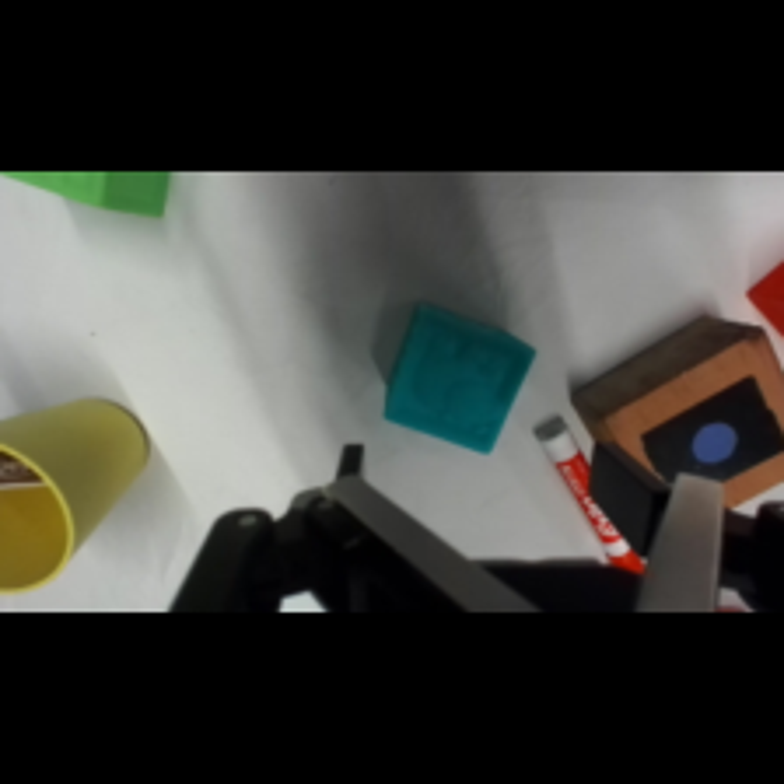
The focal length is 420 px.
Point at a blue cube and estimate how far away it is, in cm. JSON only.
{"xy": [456, 376], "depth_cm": 19.8}
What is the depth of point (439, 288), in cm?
23.5
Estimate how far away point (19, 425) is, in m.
0.193
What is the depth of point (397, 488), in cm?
27.1
